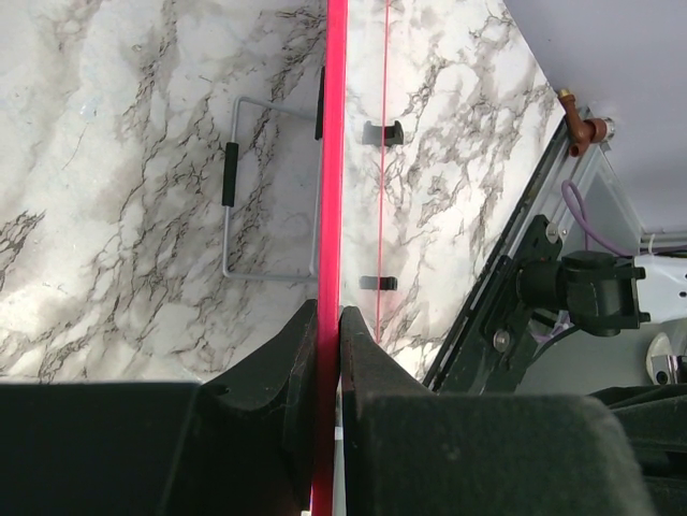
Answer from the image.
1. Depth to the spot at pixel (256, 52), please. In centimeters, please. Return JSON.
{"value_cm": 36.5}
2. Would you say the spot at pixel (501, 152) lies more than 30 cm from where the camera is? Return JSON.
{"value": true}
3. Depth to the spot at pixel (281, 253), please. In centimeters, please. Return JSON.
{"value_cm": 37.9}
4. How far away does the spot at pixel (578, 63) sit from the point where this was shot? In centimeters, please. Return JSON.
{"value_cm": 60.2}
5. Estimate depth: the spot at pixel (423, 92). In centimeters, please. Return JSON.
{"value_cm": 47.1}
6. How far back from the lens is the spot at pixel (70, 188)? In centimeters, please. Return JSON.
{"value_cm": 29.1}
